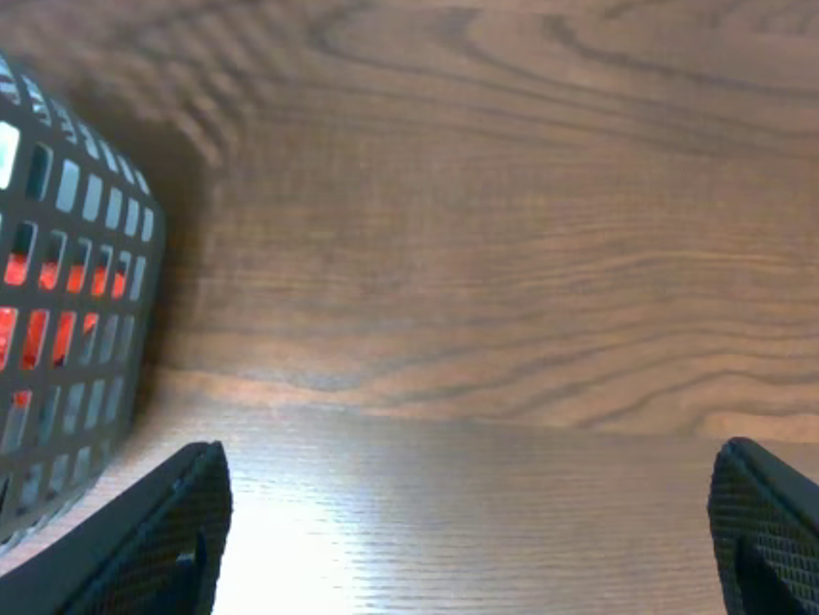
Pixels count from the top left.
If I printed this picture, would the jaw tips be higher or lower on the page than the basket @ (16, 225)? lower
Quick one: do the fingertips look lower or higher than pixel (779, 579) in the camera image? higher
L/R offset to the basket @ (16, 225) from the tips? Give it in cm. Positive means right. -19.4
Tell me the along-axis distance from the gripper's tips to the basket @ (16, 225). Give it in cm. 16.8
